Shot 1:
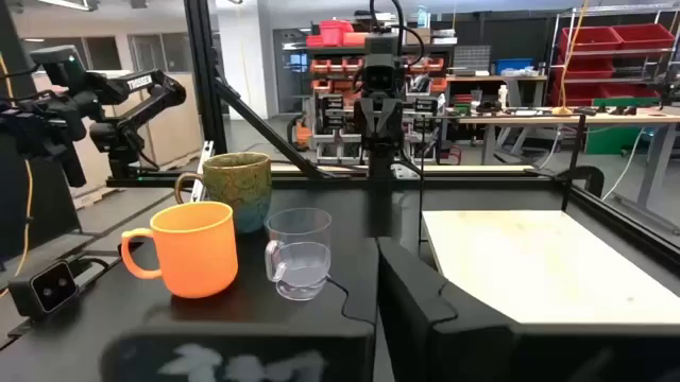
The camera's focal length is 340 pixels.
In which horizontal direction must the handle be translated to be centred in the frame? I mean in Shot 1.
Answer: right
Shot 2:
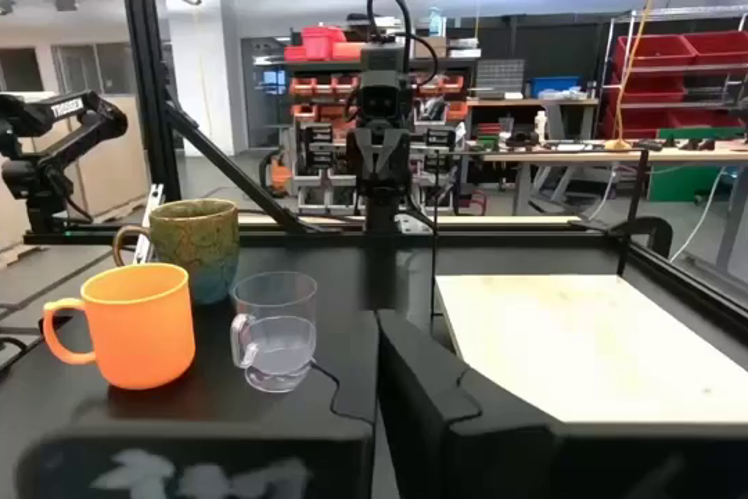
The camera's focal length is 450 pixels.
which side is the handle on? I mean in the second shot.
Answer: left
